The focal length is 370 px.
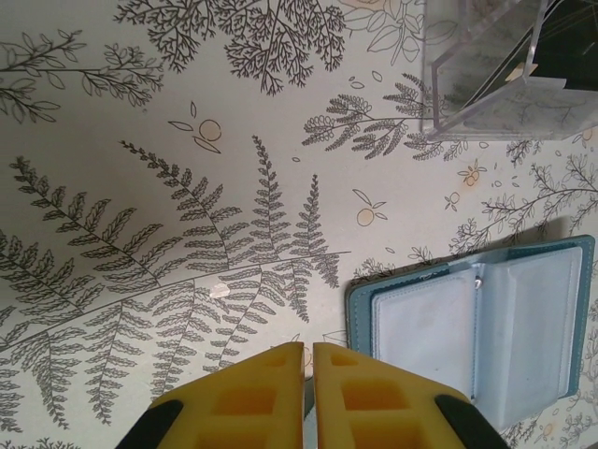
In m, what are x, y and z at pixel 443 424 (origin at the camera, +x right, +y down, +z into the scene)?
(0.022, 0.031, 0.056)

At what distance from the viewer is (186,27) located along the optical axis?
0.116m

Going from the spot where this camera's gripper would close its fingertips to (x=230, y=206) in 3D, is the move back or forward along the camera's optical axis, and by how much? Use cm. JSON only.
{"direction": "forward", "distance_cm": 3.9}

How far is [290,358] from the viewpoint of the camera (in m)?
0.080

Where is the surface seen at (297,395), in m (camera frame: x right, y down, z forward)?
(-0.001, 0.031, 0.065)

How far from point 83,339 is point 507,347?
0.646 ft

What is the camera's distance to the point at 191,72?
0.391ft

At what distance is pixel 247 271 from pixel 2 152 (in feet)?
0.274

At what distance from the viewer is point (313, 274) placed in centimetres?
15.2

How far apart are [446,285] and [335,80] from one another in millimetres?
107

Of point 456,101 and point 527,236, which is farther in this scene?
point 527,236

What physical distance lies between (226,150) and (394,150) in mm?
74

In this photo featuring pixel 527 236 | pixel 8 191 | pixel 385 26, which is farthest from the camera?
pixel 527 236

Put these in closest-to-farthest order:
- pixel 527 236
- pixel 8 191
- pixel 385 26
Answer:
1. pixel 8 191
2. pixel 385 26
3. pixel 527 236

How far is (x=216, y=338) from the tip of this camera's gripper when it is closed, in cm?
5.8

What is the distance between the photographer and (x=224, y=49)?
0.122 metres

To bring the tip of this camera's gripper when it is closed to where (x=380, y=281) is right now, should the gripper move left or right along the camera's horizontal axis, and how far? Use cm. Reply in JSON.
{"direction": "right", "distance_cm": 3.3}

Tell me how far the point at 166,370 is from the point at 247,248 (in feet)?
0.176

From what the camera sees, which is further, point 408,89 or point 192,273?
point 408,89

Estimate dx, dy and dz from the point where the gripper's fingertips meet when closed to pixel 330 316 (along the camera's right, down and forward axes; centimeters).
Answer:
(1.0, 0.6, 6.5)

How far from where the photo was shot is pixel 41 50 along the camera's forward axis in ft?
0.335

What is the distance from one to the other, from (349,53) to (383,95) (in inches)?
0.87

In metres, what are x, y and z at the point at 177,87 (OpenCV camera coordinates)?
(-0.041, -0.045, 0.118)

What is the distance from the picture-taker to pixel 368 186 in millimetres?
156

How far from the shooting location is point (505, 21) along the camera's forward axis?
5.03 inches

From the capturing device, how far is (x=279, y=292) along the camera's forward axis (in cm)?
14.7

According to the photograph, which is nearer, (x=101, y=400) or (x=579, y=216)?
(x=101, y=400)
